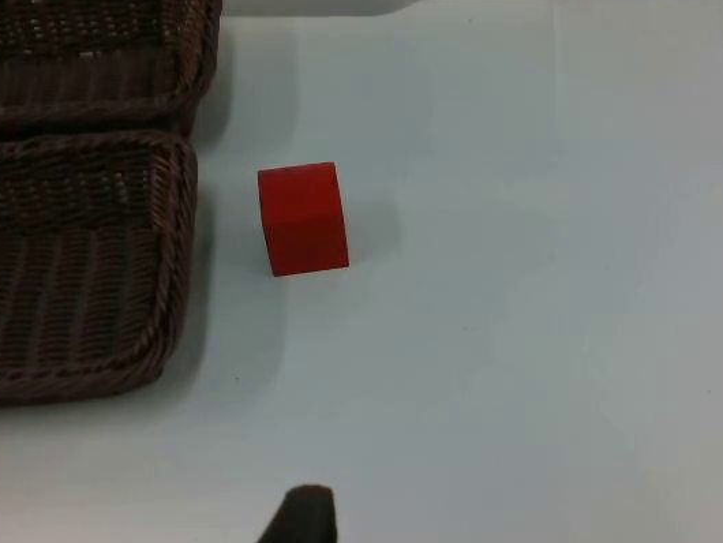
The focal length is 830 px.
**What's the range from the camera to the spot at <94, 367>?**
It's 0.417 meters away.

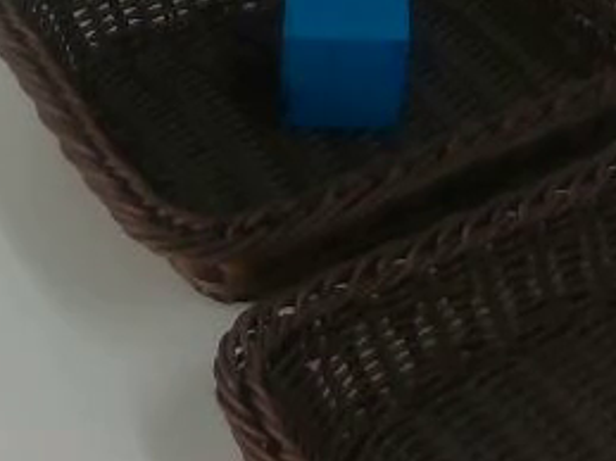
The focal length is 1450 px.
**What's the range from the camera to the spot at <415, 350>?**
It's 0.510 meters away.

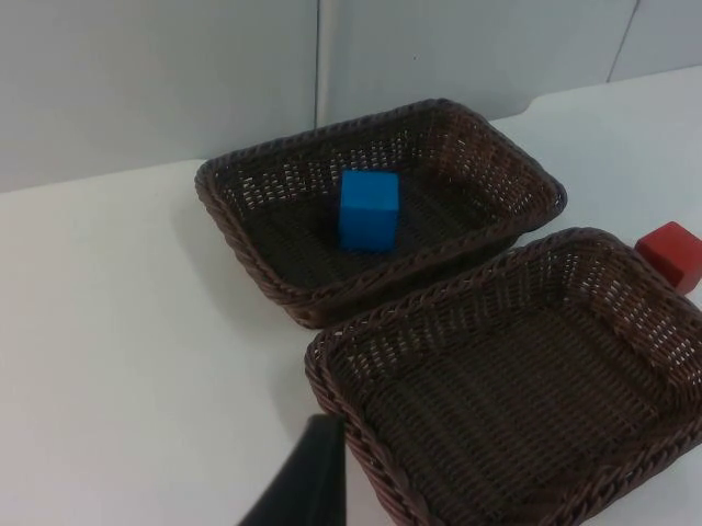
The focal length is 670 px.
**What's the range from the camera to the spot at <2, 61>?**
It's 0.550 meters away.

